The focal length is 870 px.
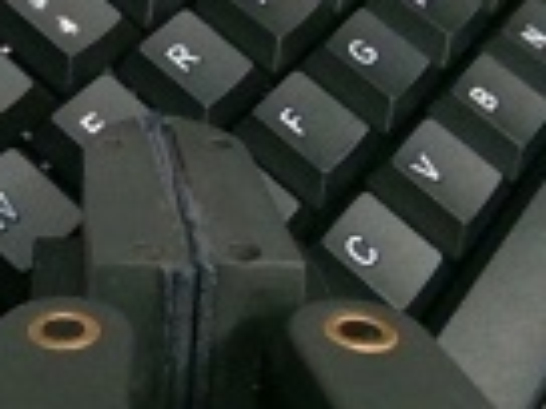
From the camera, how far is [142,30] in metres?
0.135

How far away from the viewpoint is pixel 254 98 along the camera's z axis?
0.137 m

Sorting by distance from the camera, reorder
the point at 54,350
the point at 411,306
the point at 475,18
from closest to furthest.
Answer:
the point at 54,350
the point at 411,306
the point at 475,18

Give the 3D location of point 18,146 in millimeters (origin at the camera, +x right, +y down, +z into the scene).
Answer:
(-36, -8, 118)

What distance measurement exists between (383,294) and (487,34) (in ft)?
0.208

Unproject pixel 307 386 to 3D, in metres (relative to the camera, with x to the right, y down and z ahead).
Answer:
(0.002, 0.013, 0.067)

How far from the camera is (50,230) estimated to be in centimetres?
11.0

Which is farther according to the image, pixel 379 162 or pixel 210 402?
pixel 379 162

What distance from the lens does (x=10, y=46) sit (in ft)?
0.410

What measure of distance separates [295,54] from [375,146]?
1.9 centimetres

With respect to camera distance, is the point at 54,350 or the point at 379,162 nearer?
the point at 54,350

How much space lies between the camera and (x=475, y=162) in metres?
0.141

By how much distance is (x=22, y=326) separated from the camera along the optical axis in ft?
0.220

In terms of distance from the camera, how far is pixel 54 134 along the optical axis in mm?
118

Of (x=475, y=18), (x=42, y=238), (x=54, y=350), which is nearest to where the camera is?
(x=54, y=350)

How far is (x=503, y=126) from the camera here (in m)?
0.147

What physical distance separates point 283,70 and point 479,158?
3.2 centimetres

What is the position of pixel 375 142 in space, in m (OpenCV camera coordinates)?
(0.015, -0.010, 0.141)

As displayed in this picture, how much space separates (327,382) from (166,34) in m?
0.079

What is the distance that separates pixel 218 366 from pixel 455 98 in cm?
8.2

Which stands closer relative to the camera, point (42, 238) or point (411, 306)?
point (42, 238)

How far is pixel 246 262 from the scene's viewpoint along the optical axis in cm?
7.6

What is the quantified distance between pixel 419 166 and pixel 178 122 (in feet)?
0.160
